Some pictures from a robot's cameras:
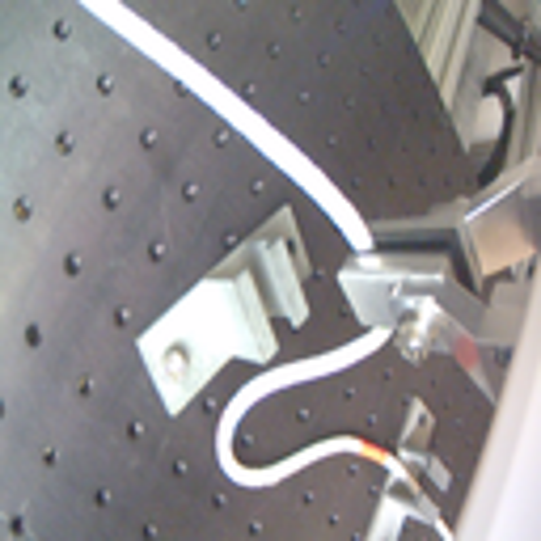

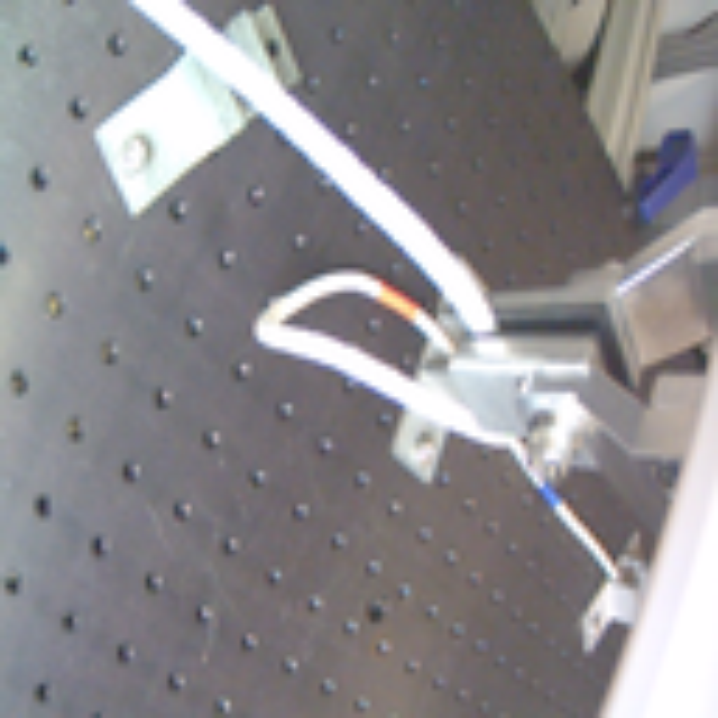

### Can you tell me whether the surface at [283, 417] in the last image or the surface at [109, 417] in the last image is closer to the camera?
The surface at [109, 417] in the last image is the nearer one.

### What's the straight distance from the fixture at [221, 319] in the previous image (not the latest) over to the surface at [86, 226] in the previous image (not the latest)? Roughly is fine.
It comes to 62 millimeters.

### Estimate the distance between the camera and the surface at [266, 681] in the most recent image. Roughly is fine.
249 millimeters.

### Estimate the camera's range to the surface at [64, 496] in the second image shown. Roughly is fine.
Around 198 millimeters.

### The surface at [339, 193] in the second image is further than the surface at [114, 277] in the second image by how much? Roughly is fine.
The surface at [339, 193] in the second image is farther by 59 millimeters.

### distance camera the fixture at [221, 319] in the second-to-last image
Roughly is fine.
Looks like 187 millimeters.

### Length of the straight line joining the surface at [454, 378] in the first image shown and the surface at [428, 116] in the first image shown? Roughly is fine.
My estimate is 145 millimeters.

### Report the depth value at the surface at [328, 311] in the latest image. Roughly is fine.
That's 265 millimeters.

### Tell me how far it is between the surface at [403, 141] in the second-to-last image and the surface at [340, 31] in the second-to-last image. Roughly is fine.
Approximately 68 millimeters.

